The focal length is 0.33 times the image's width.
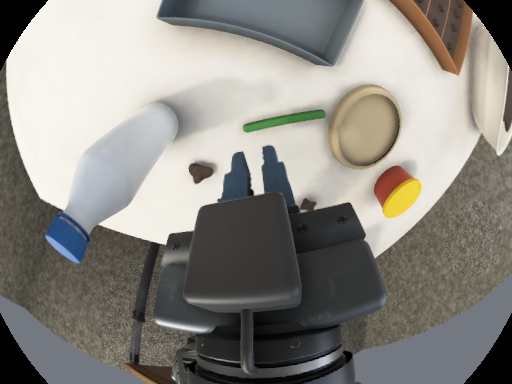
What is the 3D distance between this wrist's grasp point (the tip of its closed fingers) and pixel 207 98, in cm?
12.3

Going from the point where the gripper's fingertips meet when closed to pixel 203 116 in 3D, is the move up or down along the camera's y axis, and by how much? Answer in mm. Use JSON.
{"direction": "up", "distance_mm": 77}

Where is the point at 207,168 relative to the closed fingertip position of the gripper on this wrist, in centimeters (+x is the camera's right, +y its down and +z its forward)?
(-7.6, -0.8, 10.3)

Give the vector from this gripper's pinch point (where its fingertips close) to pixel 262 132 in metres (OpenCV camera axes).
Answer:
(0.009, -0.058, 0.082)

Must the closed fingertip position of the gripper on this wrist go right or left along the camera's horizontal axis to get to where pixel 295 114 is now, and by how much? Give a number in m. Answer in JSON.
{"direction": "right", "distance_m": 0.054}

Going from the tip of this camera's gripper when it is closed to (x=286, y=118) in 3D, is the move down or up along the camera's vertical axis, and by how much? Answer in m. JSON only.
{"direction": "up", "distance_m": 0.071}

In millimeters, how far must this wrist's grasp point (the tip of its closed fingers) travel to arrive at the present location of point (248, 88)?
113

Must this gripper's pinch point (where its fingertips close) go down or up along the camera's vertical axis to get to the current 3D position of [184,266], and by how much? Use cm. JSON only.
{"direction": "down", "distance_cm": 6.2}

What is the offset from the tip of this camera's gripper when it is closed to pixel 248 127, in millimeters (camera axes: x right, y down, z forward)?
(-10, -59, 64)

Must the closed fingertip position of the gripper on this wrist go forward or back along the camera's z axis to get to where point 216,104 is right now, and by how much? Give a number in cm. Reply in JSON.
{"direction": "forward", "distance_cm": 4.9}

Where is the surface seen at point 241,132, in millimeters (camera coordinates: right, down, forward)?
(-21, -86, 236)

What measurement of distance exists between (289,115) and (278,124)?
0.02 m

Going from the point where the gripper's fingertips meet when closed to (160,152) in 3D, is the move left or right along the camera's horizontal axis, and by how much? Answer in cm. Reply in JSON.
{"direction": "left", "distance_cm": 11.0}

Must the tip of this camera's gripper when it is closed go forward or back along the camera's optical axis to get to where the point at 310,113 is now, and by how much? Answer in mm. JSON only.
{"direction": "forward", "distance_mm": 54}

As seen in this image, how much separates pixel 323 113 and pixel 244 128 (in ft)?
0.37

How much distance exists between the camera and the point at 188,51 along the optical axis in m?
0.15

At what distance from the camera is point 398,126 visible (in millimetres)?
221

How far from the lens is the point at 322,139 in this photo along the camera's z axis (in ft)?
0.81

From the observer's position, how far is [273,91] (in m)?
0.20
